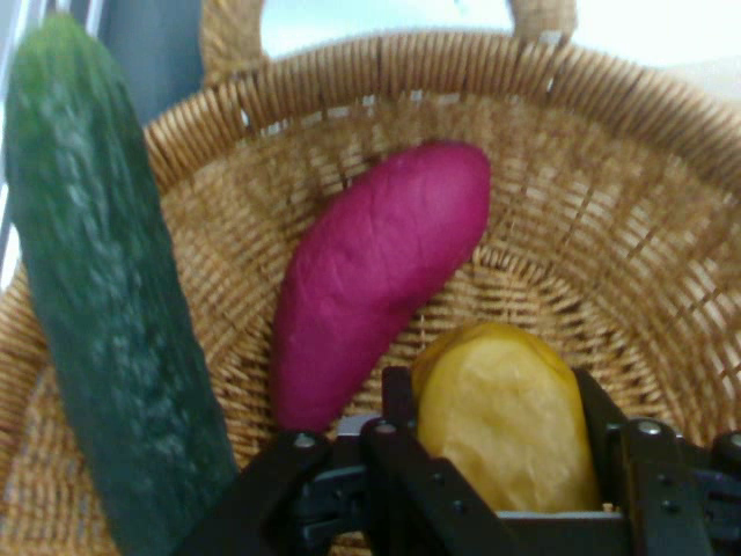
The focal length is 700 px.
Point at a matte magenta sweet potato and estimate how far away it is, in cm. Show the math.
Pixel: (376, 279)
Opposite edges: (269, 387), (469, 145)
Size in the image = √((469 − 269)² + (387 − 145)²) = 314 px
True size ≈ 10.6 cm
Depth = focal length × true size ÷ size in the image = 700 × 10.6 ÷ 314 = 23.6 cm
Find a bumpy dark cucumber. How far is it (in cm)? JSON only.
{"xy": [105, 301], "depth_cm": 17.9}
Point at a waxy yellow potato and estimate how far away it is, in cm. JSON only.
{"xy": [504, 418], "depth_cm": 14.9}
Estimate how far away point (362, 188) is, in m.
0.227
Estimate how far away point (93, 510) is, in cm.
23.8
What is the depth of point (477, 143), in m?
0.231
